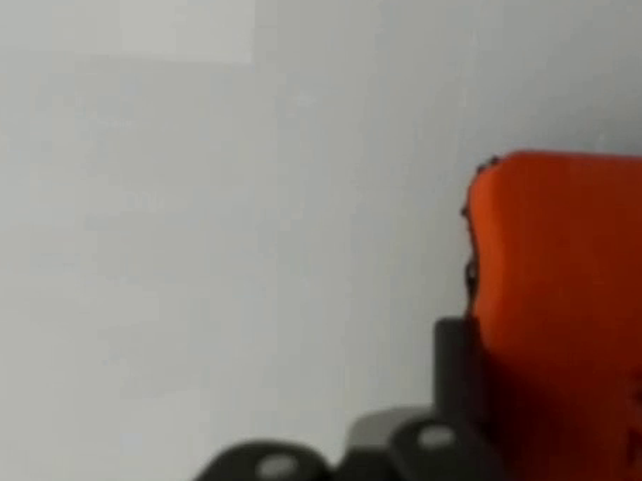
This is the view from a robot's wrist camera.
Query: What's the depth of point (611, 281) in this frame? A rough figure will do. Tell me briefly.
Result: The camera is separated from point (611, 281) by 15 centimeters.
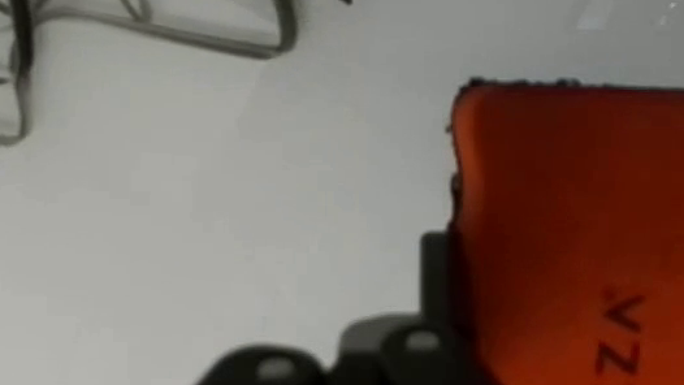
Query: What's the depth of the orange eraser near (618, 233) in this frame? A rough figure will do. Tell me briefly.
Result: The camera is separated from the orange eraser near (618, 233) by 15 centimeters.
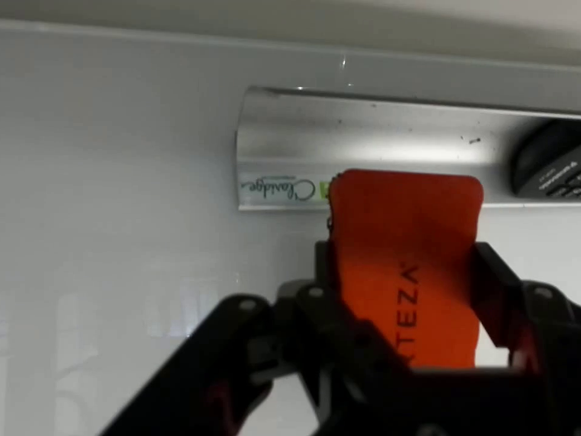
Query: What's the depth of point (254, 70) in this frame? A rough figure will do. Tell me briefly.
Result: The camera is separated from point (254, 70) by 24 centimeters.
